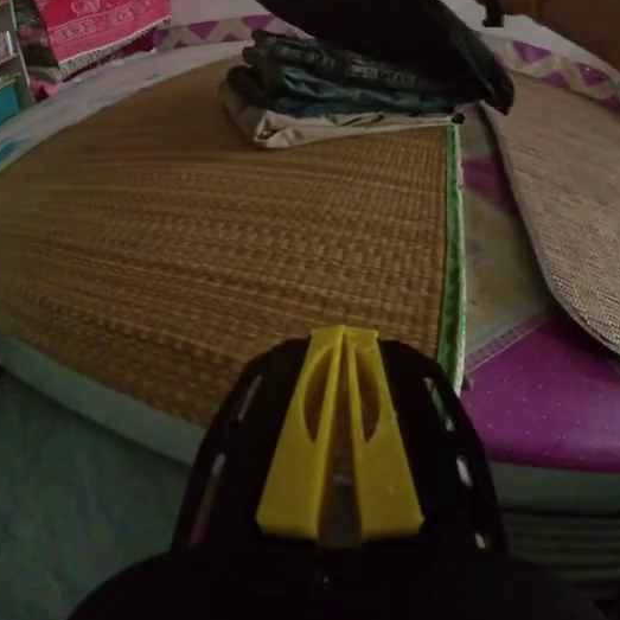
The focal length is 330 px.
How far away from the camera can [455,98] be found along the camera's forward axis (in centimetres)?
59.3

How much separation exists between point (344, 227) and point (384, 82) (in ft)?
1.260

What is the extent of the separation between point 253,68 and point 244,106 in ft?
0.405

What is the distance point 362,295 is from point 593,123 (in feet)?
5.037

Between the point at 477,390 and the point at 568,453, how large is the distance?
11.0 centimetres

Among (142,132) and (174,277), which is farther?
(142,132)

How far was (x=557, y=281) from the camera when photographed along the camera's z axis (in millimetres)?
340

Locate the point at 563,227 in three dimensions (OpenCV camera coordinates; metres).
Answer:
(0.394, -0.137, 0.424)

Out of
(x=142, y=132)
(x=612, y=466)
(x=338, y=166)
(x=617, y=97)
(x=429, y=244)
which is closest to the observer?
(x=612, y=466)

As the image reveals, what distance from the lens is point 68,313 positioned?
0.329 m

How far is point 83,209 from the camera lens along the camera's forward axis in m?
0.478

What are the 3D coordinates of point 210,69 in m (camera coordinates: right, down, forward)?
(-0.460, -1.041, 1.231)

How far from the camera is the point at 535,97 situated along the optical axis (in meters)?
1.116

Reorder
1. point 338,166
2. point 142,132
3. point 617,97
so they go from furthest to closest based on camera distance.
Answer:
1. point 617,97
2. point 142,132
3. point 338,166

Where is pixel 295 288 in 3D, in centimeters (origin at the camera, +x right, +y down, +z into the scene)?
(-1.4, -2.1, 33.0)

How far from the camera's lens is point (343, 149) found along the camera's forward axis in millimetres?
545

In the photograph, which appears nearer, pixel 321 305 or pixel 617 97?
pixel 321 305

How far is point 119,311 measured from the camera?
0.322 m

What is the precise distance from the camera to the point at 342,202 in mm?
431

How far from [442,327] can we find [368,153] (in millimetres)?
378

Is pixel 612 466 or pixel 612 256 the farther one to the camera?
pixel 612 256

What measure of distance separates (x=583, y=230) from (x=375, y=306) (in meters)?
0.418

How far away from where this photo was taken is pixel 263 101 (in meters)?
0.558
